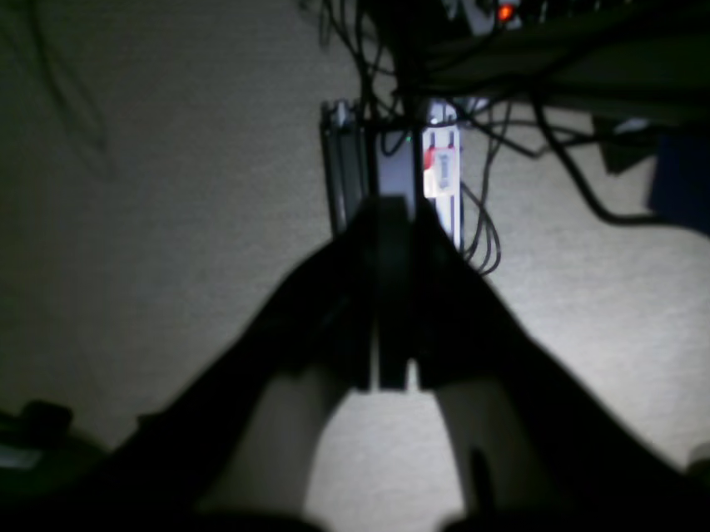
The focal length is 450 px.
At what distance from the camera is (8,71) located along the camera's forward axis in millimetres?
691

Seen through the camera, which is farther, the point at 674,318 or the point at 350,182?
the point at 674,318

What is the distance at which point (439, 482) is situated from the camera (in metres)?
1.03

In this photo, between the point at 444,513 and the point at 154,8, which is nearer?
the point at 154,8

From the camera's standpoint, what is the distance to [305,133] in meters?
0.74

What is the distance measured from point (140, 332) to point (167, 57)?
1.528ft

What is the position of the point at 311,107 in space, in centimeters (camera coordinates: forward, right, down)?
(73.0, -6.7, -25.2)

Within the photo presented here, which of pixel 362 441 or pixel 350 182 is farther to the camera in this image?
pixel 362 441

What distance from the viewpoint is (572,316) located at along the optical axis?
0.93m

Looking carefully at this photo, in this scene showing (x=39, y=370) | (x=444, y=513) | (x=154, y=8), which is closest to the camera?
(x=154, y=8)

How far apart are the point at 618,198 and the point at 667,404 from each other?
58.1cm

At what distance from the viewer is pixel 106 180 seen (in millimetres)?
750

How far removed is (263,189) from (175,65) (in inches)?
8.60

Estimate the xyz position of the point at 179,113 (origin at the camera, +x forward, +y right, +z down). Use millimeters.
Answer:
(722, -267, -235)

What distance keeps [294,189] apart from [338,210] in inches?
3.26

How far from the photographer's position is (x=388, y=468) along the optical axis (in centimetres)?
99.9

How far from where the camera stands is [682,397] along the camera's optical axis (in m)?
1.04

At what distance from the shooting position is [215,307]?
841mm

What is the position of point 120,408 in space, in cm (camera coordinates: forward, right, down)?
(90.1, -44.4, 27.3)

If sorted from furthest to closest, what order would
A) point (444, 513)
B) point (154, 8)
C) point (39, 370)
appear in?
point (444, 513)
point (39, 370)
point (154, 8)

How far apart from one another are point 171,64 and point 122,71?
0.229ft

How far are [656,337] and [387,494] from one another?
2.330 ft

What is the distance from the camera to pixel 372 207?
10.2 cm
